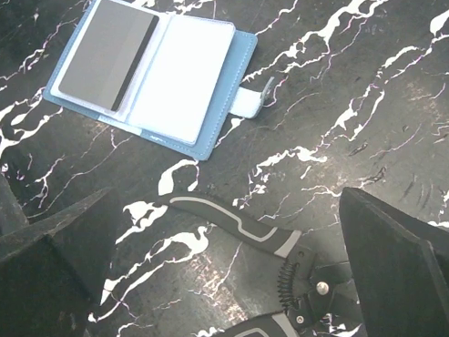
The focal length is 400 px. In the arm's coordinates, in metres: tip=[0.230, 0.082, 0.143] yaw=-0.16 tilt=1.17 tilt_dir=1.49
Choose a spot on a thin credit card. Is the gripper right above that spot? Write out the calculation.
Thin credit card: at (96, 81)
Spot straight below the gripper: (254, 223)
Error right in the picture: about -0.122 m
Error up in the picture: about 0.113 m
Picture right, in the arm's axes = (cos(yaw), sin(yaw)) = (cos(-0.16), sin(-0.16)) = (0.987, -0.159)
Picture up, in the arm's axes = (-sin(yaw), cos(yaw)) = (0.159, 0.987)
Move = error right * picture right + error up * picture up = -0.122 * (0.987, -0.159) + 0.113 * (0.159, 0.987) = (-0.102, 0.131) m
New position = tip + move = (0.230, 0.082) + (-0.102, 0.131) = (0.128, 0.213) m
Length of the move = sqrt((-0.102)^2 + 0.131^2) = 0.166 m
Lined up (within 0.02 m)? 0.166 >= 0.02, so no
